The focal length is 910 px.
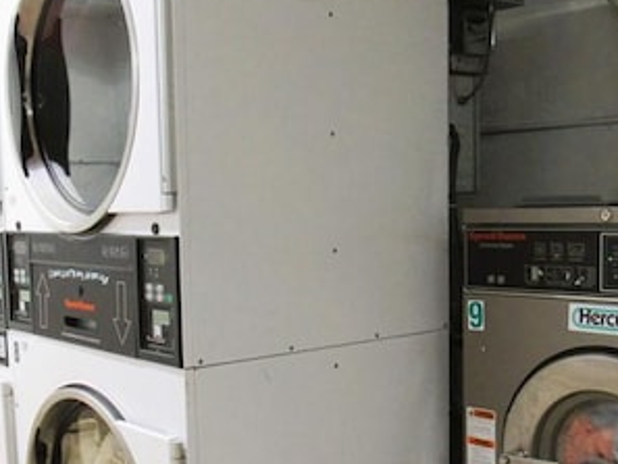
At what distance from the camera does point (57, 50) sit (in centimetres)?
237

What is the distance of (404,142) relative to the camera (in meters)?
2.22

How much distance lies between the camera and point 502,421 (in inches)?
80.5

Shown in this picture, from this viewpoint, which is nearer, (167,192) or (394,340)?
(167,192)

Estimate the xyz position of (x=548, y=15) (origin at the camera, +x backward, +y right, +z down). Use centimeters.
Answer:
(-290, 73, -66)

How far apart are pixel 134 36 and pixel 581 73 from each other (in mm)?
1519

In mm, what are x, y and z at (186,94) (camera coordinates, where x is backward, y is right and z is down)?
(-1794, -242, -268)

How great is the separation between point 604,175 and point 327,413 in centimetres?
126

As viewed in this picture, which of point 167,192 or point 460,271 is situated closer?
point 167,192

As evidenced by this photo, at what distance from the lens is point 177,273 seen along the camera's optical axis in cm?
179

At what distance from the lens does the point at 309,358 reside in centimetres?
199

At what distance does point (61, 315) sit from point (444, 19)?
1.20 meters

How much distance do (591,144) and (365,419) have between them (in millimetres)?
1221

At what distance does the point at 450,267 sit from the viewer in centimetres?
232

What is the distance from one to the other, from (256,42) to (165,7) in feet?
0.73

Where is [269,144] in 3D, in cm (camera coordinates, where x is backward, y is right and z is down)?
(-193, -8, -18)

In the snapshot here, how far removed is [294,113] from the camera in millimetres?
1988

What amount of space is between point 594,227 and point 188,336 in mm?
844

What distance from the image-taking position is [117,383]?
6.52 ft

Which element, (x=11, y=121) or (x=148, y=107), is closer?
(x=148, y=107)

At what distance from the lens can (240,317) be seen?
187 centimetres
